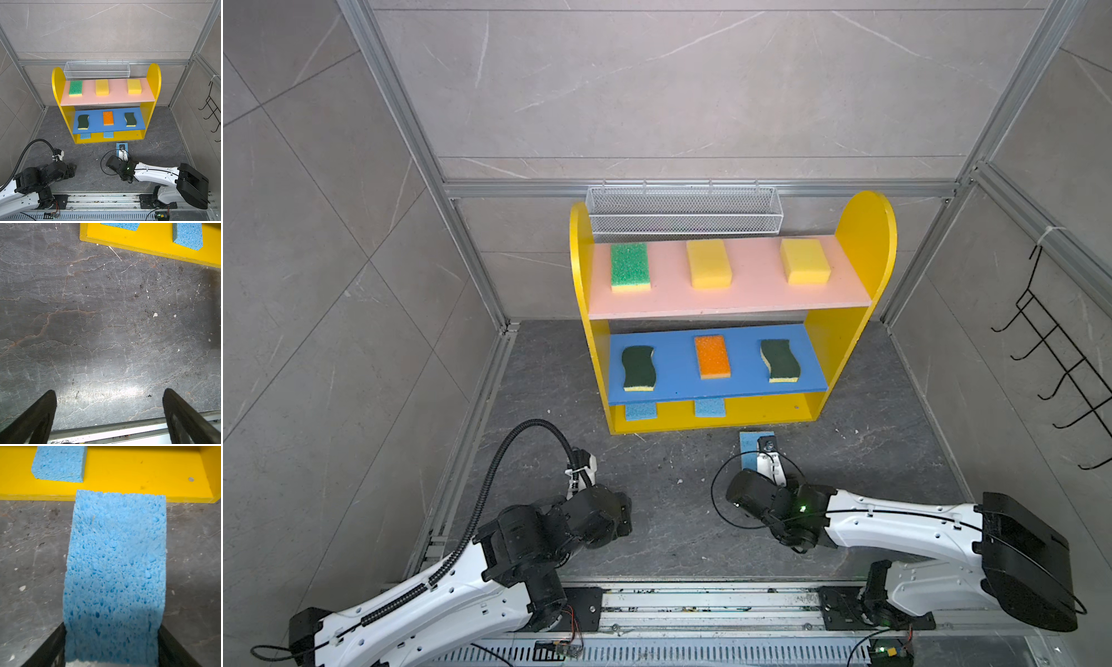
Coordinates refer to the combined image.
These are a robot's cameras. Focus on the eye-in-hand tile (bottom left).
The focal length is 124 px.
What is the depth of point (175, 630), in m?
0.156
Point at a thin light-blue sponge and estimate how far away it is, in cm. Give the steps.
Location: (116, 560)
Endpoints: (65, 578), (165, 581)
Size in pixels = sqrt((165 - 65)^2 + (581 - 578)^2) = 100 px
Physical size ≈ 6.9 cm
Depth = focal length * physical size / size in pixels = 124 * 6.9 / 100 = 8.6 cm
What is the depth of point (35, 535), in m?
0.182
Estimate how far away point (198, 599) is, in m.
0.169
